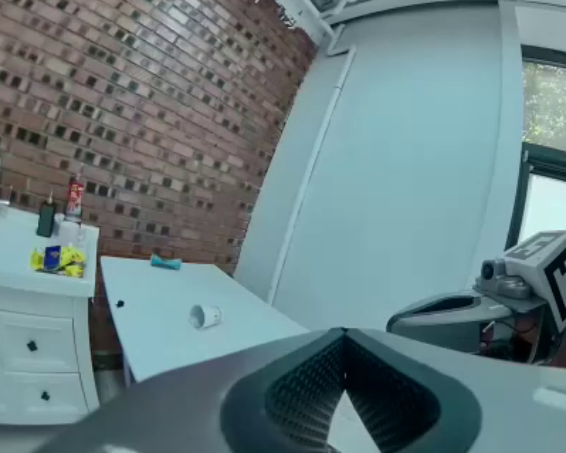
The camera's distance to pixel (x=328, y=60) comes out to 133.5 centimeters.
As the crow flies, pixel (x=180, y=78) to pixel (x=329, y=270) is 123.0 centimeters.
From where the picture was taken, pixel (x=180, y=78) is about 98.9 centimeters away.
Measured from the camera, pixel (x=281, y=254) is 121.1 centimeters away.
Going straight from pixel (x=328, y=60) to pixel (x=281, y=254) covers 142.1 centimeters.
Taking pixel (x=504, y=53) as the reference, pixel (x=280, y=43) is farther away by 76.4 centimeters.
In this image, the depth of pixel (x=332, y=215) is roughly 104.6 centimeters.
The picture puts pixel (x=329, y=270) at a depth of 100.1 centimeters.
